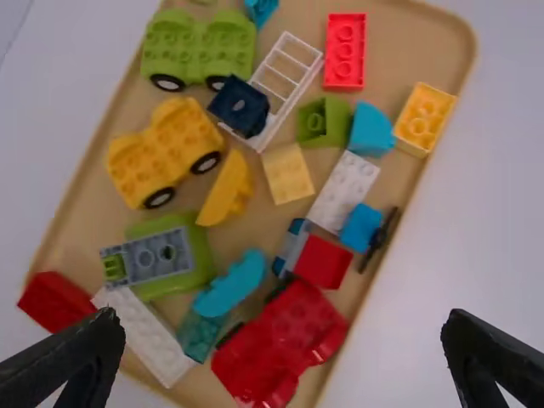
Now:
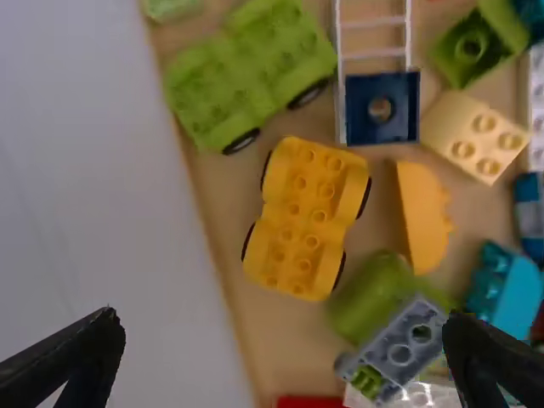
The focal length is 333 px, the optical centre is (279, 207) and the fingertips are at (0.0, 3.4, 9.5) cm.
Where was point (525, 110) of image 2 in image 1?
[324, 179]
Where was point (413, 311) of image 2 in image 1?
[172, 235]
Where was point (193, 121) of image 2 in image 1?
[150, 50]
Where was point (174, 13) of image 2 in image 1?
out of view
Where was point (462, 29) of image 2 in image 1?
[316, 110]
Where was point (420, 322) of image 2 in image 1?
[171, 244]
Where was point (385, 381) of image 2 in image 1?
[125, 275]
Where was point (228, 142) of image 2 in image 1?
[157, 72]
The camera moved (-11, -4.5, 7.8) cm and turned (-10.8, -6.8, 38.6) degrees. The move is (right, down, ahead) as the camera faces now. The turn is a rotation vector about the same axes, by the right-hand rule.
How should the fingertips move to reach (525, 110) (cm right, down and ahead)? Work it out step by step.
In image 1: (324, 179)
Lens distortion: small
Corrected for the turn = (324, 179) rotated by (10.8, 6.8, -38.6) degrees = (314, 80)
Shift in x = 314 - 525 = -211 px
Pixels from centre = 314 - 279 = 35 px
Depth = (focal length * move right - pixels from centre * move ahead) / shift = (333 * (-11) - 35 * 7.8) / (-211) = (-3663 - 273) / (-211) = -3936 / (-211) = 18.7 cm
Right of the camera: about 14.1 cm
Down from the camera: about -5.5 cm
From the fingertips = (right, down, depth) - fingertips = (14.1, -5.5, 18.7) - (0.0, 3.4, 9.5) = (14.1, -8.9, 9.2) cm
Between the fingers? no
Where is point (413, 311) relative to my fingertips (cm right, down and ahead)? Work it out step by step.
In image 1: (172, 235)
Lens distortion: small
Corrected for the turn = (172, 235) rotated by (10.8, 6.8, -38.6) degrees = (232, 222)
Shift in x = 232 - 413 = -181 px
Pixels from centre = 232 - 279 = -47 px
Depth = (focal length * move right - pixels from centre * move ahead) / shift = (333 * (-11) - (-47) * 7.8) / (-181) = (-3663 - (-366.6)) / (-181) = -3296.4 / (-181) = 18.2 cm
Right of the camera = (x - centre x) * depth / focal length = (413 - 279) * 18.2 / 333 = 7.3 cm
Down from the camera = (y - centre y) * depth / focal length = (311 - 207) * 18.2 / 333 = 5.7 cm
From the fingertips = (right, down, depth) - fingertips = (7.3, 5.7, 18.2) - (0.0, 3.4, 9.5) = (7.3, 2.3, 8.7) cm
Between the fingers? no
